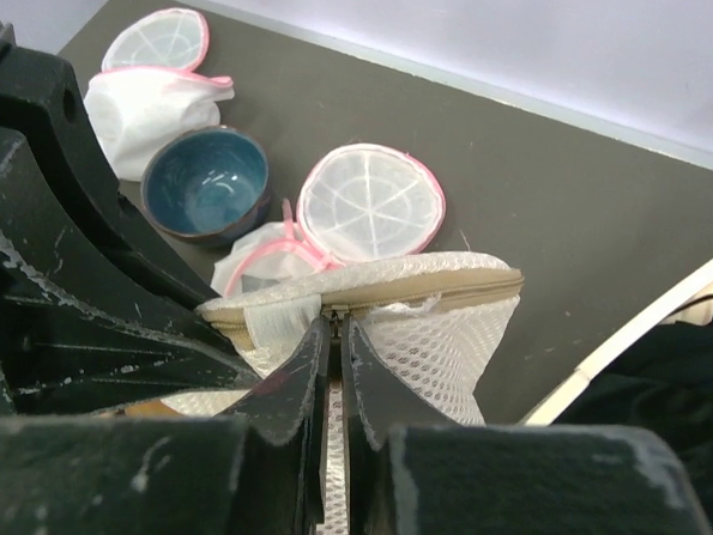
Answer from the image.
Operator: the point at (650, 318) vs the point at (342, 79), which is further away
Tell me briefly.
Robot: Probably the point at (342, 79).
Operator: the bag located at (369, 199) vs the point at (144, 321), which is further away
Tell me briefly.
Robot: Probably the bag located at (369, 199).
Operator: the blue bowl located at (205, 181) vs the point at (239, 1), which is further away
Tell me briefly.
Robot: Probably the point at (239, 1).
Operator: the point at (279, 81) vs the point at (640, 231), which is further away
Tell me briefly.
Robot: Probably the point at (279, 81).
Operator: Determine whether the point at (705, 346) is positioned at a distance of less than 30 inches from the camera. Reply YES or NO.
Robot: YES
Operator: Work out how far the blue bowl located at (205, 181) is from the bag located at (369, 199). In inches, please. Tell me briefly.
Robot: They're about 7.7 inches apart.
Operator: How far is it from the point at (342, 79) over to the point at (144, 321) (inches)? Tell me briefly.
Robot: 22.0 inches
